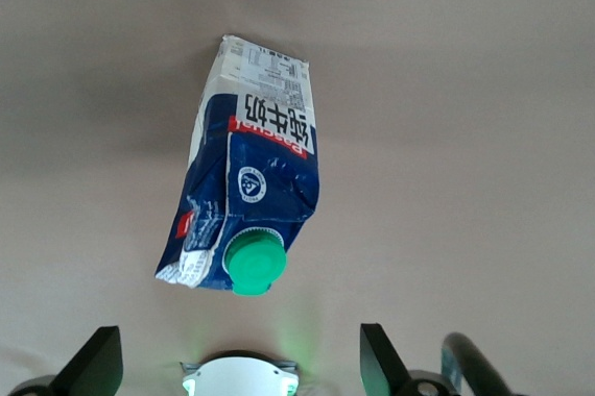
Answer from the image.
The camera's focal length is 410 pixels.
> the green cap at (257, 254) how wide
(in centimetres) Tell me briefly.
Approximately 3.0 cm.
